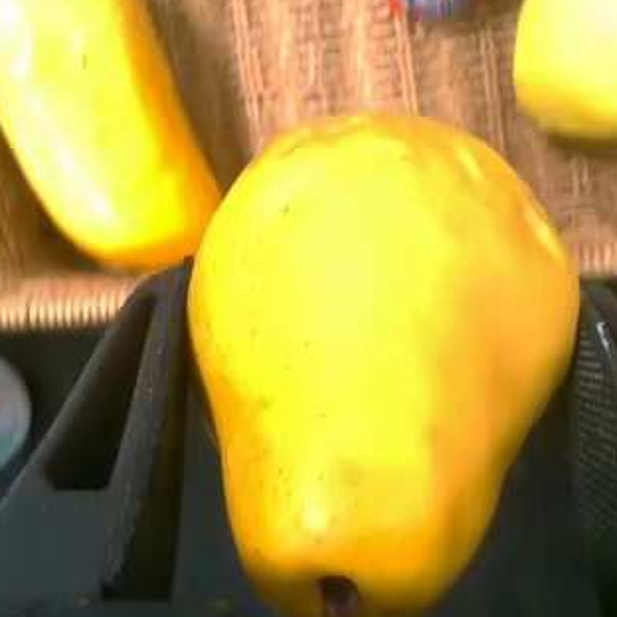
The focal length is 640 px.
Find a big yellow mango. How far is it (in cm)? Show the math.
Position in the image: (70, 64)
Endpoints: (5, 135), (168, 69)
Apparent size = sqrt((168 - 5)^2 + (135 - 69)^2) = 176 px
Real size: about 5.8 cm
Distance from the camera = focal length * real size / apparent size = 640 * 5.8 / 176 = 21.1 cm
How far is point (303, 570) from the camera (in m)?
0.08
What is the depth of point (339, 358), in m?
0.09
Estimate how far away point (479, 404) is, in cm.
9.1
